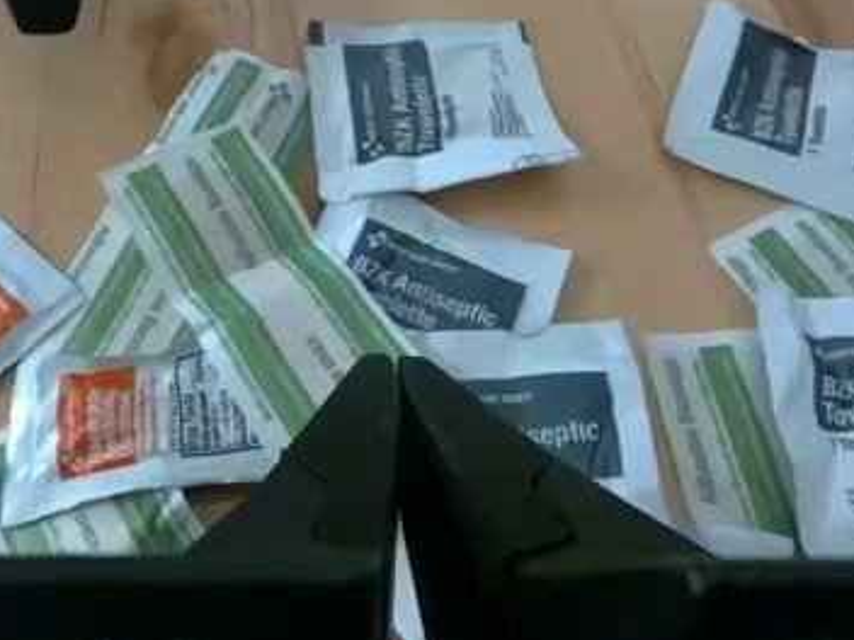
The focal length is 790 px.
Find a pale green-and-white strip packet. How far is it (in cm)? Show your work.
Pixel: (282, 311)
Edges: (184, 317), (309, 225)
Apparent size = sqrt((309 - 184)^2 + (317 - 225)^2) = 155 px
True size ≈ 3.3 cm
Depth = focal length * true size / apparent size = 790 * 3.3 / 155 = 16.8 cm
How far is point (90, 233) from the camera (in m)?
0.171
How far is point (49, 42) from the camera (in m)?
0.198
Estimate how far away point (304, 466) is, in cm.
7.2
